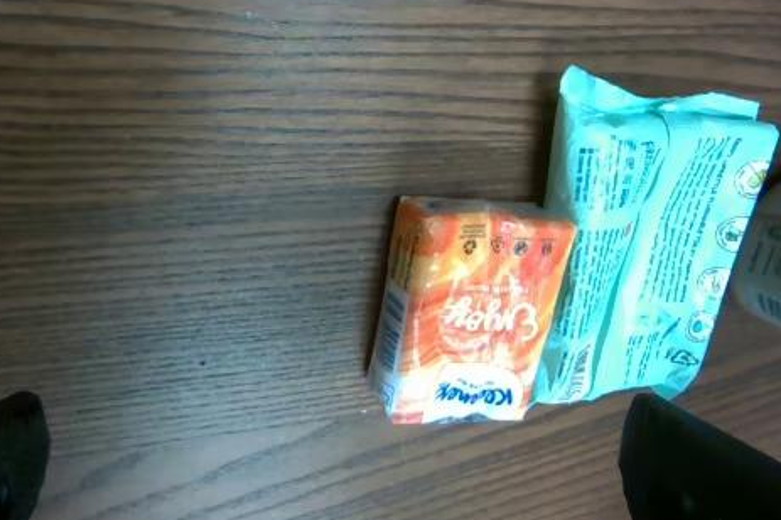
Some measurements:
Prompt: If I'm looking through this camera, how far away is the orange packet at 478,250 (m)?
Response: 0.166

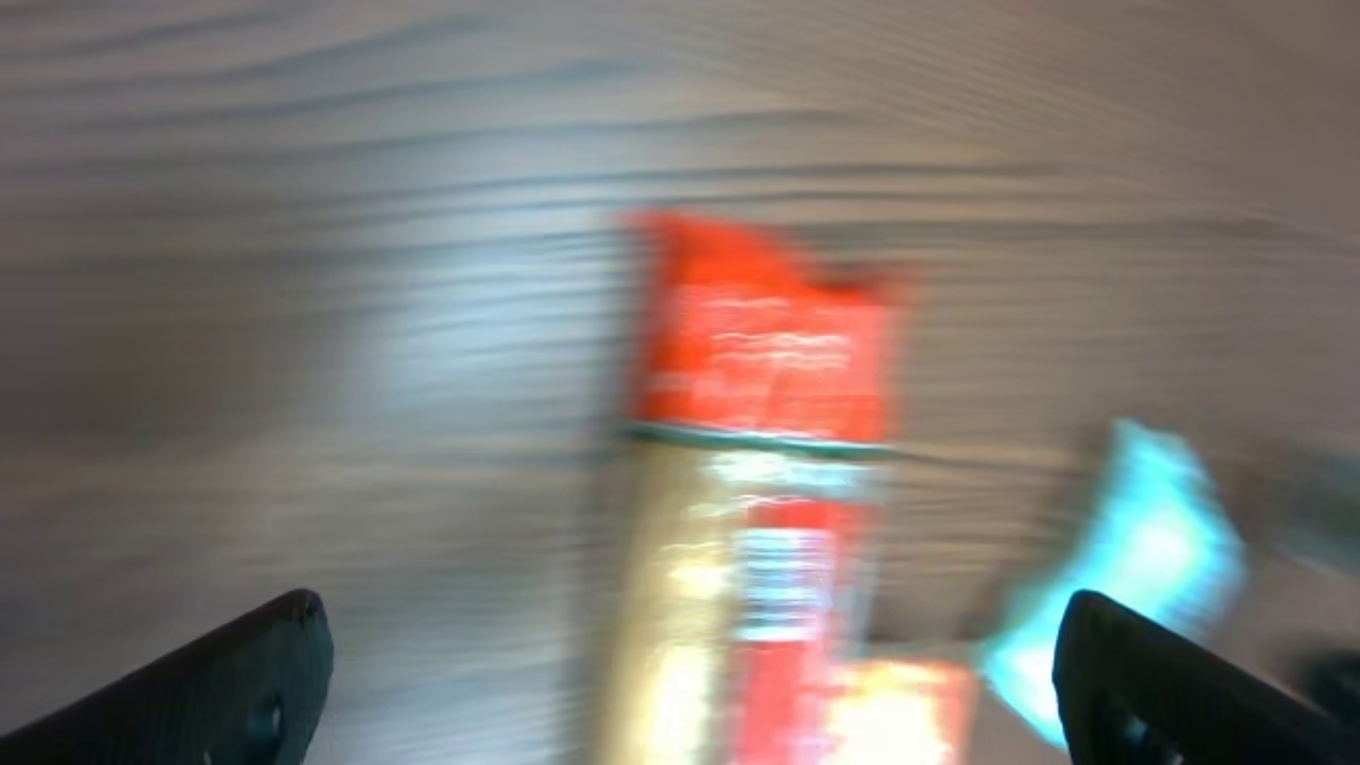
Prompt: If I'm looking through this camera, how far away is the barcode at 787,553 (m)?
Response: 0.201

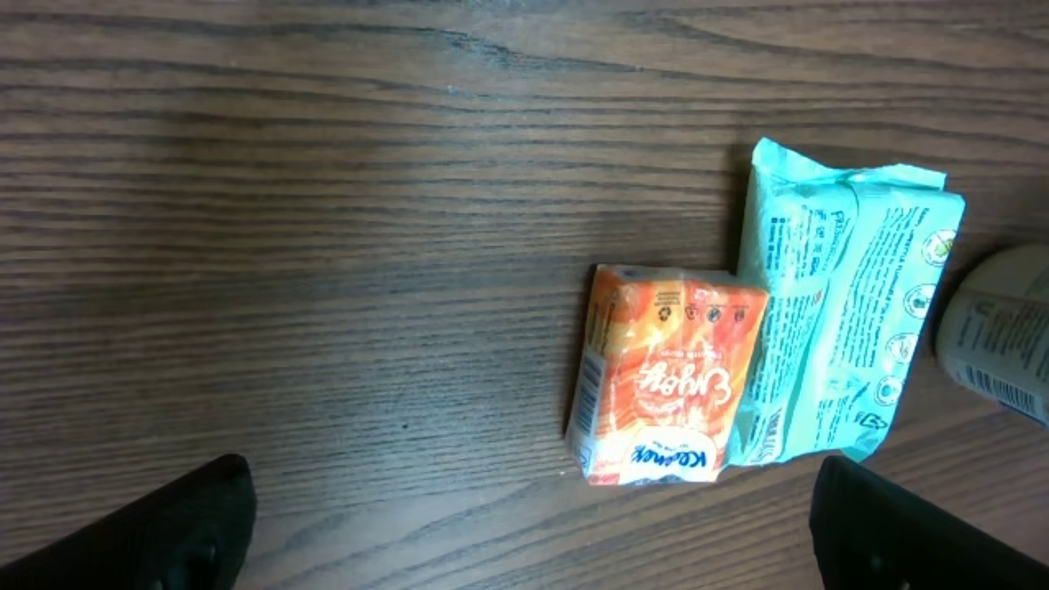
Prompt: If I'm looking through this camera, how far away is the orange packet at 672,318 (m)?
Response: 0.167

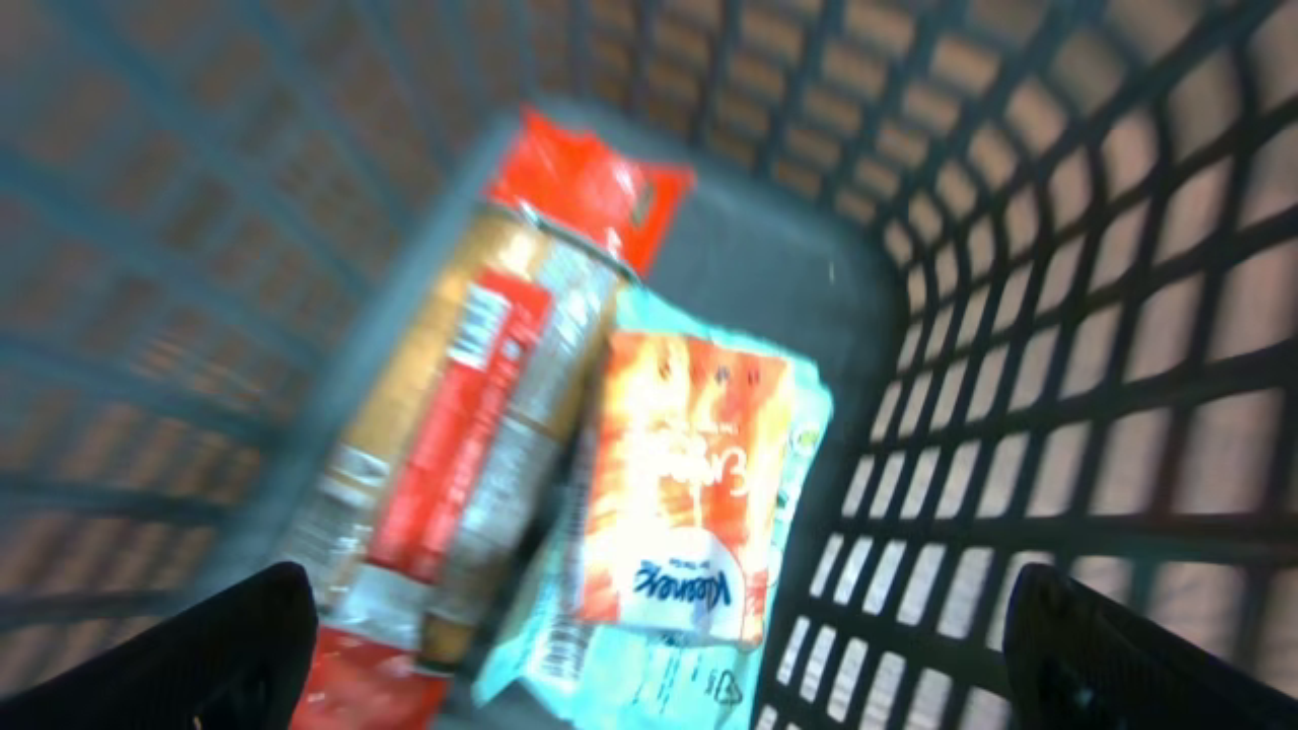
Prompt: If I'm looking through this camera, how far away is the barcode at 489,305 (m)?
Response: 0.273

